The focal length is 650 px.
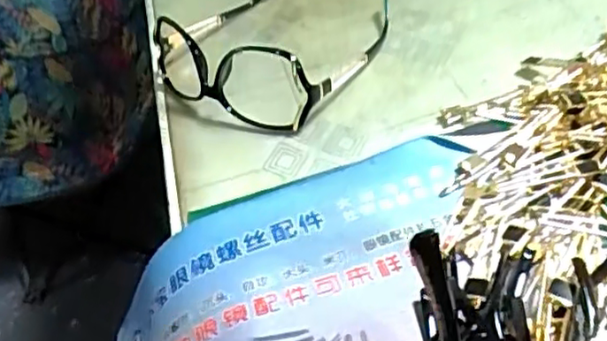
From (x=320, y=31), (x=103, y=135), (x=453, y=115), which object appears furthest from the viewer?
(x=103, y=135)

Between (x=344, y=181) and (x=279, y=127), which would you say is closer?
(x=344, y=181)

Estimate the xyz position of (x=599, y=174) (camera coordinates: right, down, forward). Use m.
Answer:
(0.152, 0.002, 0.342)

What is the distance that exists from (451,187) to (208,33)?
0.260 meters

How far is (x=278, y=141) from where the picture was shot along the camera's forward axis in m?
0.420

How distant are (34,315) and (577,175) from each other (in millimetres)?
1287

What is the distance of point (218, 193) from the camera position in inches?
15.91

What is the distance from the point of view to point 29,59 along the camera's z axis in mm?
1312

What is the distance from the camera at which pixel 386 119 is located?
408mm

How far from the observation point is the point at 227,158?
42.1 centimetres

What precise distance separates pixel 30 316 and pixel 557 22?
1254mm

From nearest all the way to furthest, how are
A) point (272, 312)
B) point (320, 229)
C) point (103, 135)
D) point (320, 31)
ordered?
point (272, 312), point (320, 229), point (320, 31), point (103, 135)

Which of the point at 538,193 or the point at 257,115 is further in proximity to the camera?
the point at 257,115

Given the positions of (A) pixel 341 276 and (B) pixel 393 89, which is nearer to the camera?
(A) pixel 341 276

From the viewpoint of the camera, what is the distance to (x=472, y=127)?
1.284ft

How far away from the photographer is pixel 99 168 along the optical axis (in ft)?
3.696

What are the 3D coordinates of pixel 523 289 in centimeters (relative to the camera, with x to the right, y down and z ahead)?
(10.1, 5.4, 30.4)

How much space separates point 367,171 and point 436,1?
0.639 feet

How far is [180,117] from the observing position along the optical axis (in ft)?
1.495

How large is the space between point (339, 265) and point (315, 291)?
0.061 ft

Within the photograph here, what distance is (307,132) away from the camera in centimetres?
42.1

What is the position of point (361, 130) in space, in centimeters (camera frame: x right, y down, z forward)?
(3.6, -2.5, 41.1)

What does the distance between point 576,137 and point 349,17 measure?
0.201 metres
